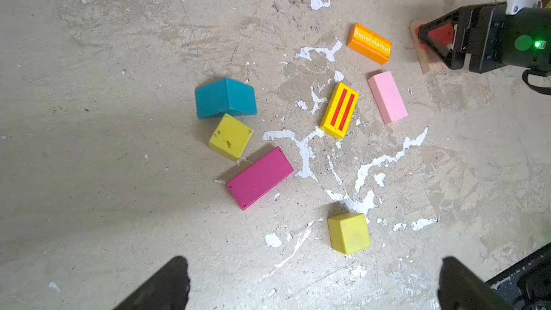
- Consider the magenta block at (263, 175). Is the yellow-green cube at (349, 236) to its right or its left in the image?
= right
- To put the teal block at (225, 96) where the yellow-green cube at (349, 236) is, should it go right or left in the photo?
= right
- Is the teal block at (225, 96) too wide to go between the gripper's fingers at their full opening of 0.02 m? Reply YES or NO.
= YES.
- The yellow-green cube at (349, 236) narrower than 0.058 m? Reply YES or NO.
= YES.
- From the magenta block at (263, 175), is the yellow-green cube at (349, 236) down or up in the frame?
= down
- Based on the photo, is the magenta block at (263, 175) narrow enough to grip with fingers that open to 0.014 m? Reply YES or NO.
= NO.
